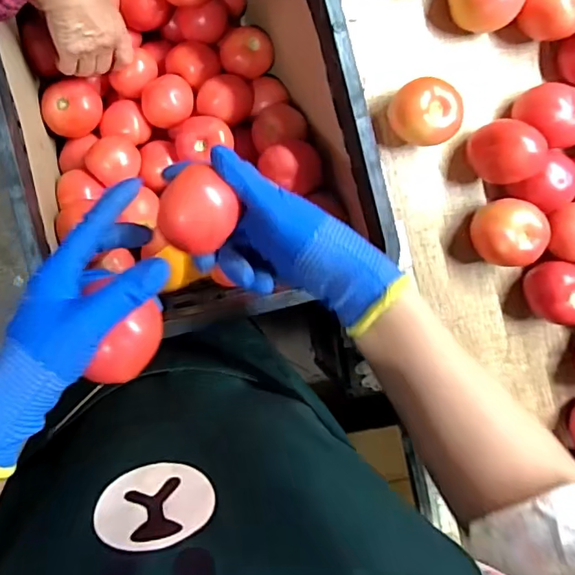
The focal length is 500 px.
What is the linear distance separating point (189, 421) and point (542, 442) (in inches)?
8.35

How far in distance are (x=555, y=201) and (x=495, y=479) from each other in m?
0.313

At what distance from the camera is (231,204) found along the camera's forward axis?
336 mm

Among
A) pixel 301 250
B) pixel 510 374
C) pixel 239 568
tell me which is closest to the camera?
pixel 239 568

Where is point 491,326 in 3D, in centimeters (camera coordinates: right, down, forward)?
(20.2, 2.8, 61.3)

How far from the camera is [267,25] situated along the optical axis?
1.842ft

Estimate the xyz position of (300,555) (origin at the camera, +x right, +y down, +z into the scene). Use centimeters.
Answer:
(0.0, 10.9, 25.0)

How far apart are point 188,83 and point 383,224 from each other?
271mm

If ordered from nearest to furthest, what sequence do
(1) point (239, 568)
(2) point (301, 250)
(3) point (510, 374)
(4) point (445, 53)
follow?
(1) point (239, 568)
(2) point (301, 250)
(4) point (445, 53)
(3) point (510, 374)

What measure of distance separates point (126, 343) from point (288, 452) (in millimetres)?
112

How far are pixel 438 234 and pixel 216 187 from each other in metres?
0.315

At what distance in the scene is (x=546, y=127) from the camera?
21.62 inches

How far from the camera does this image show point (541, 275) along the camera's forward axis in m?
0.580

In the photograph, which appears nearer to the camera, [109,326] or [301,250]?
[109,326]

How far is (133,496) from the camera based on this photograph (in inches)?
11.17

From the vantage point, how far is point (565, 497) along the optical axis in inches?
13.21

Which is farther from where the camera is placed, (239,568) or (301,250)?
(301,250)

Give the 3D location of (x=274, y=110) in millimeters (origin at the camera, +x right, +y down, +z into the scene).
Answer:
(-17, -200, 538)

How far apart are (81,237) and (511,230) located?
42.2 centimetres

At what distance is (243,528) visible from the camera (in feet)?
0.864

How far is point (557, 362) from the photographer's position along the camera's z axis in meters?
0.646

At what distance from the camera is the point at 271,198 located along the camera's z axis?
13.05 inches
